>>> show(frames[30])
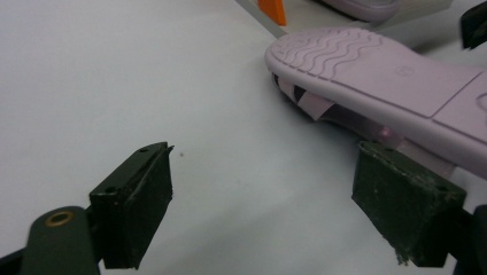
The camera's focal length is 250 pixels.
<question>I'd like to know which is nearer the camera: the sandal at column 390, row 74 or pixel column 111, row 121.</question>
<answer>The sandal at column 390, row 74</answer>
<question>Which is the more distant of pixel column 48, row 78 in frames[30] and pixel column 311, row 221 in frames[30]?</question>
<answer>Pixel column 48, row 78 in frames[30]</answer>
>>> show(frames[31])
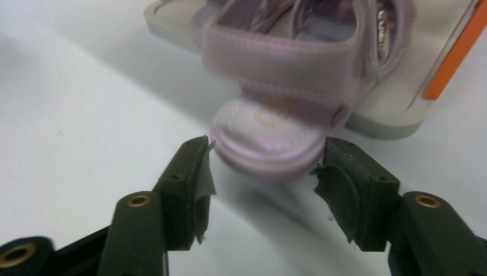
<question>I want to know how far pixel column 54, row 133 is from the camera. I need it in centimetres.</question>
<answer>~16.8 centimeters</answer>
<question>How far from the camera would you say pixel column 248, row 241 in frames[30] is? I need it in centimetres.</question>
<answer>~12.7 centimeters</answer>
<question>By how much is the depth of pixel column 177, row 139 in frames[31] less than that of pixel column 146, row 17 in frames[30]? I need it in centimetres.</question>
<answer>9.5 centimeters</answer>
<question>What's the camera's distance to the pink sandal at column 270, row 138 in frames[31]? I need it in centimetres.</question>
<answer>~9.8 centimeters</answer>
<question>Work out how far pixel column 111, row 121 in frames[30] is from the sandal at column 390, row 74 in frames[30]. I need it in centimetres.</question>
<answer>~16.9 centimeters</answer>
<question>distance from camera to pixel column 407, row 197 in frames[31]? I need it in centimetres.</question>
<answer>~6.4 centimeters</answer>
